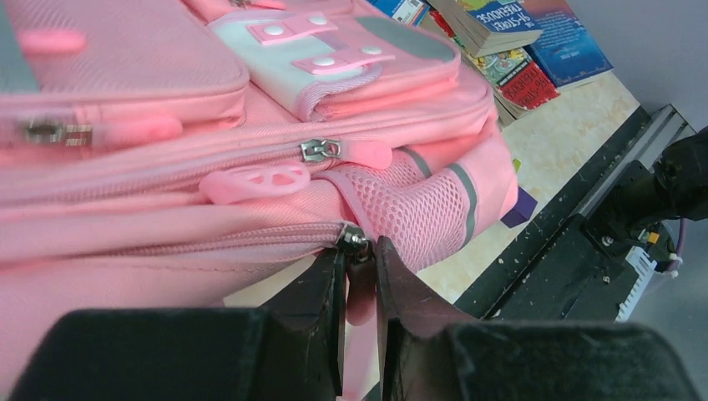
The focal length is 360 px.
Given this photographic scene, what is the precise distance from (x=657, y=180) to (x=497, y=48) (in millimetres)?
267

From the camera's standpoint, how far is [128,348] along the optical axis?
3.2cm

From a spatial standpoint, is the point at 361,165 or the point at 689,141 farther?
the point at 689,141

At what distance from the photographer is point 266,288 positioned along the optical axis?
0.22 m

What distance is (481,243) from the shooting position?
16.48 inches

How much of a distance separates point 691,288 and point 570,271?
0.735 feet

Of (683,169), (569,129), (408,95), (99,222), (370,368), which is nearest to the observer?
(99,222)

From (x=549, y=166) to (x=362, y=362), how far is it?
383 mm

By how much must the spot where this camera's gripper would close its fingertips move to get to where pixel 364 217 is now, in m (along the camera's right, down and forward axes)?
(0.002, -0.012, 0.003)

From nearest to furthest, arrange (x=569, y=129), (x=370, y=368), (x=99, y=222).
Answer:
(x=99, y=222) < (x=370, y=368) < (x=569, y=129)

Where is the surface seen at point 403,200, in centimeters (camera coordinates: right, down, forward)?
(2.0, 0.0, 16.3)

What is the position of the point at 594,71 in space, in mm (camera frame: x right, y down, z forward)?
(381, -209, 578)

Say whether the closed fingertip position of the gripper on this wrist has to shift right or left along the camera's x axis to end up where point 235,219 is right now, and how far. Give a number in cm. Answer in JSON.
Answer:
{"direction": "left", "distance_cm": 4.9}

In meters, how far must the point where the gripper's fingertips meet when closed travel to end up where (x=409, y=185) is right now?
0.04

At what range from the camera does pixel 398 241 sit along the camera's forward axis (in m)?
0.15

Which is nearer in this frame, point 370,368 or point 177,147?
point 177,147

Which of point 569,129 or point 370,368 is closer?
point 370,368

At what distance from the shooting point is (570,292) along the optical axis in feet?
1.41

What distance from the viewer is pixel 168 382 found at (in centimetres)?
3.0

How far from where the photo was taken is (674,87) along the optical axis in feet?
2.14

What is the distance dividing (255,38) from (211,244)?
14.4 centimetres

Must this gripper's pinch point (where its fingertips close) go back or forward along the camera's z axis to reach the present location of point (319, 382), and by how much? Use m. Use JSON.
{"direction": "back", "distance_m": 0.084}

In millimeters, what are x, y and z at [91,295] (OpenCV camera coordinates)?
(-100, 35, 133)

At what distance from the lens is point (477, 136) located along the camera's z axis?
0.702 ft

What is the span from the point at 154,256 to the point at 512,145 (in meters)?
0.47

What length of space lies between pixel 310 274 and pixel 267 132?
83 mm

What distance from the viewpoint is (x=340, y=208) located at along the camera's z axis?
6.11 inches
